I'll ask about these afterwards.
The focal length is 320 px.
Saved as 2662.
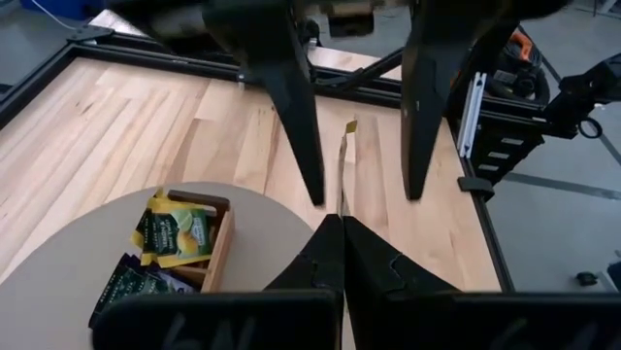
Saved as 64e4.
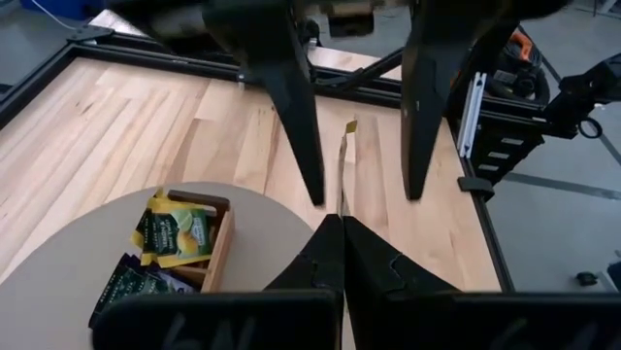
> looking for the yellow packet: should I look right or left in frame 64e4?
left
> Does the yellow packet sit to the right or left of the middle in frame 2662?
left
